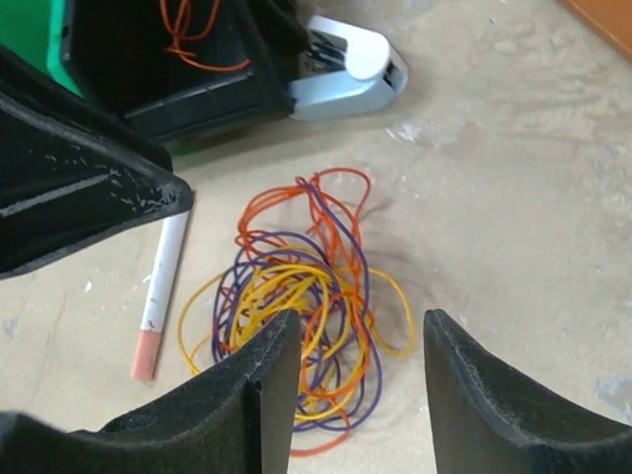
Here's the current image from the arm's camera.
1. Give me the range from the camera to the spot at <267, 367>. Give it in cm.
10.0 cm, roughly.
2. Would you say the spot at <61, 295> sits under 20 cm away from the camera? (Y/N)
N.
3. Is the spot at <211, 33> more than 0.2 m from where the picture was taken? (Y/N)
Y.
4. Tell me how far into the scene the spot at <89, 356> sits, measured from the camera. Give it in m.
About 0.371 m from the camera.
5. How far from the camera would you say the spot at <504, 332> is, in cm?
Approximately 24.0 cm.
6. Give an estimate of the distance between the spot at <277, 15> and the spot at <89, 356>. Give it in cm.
Roughly 24.8 cm in a straight line.
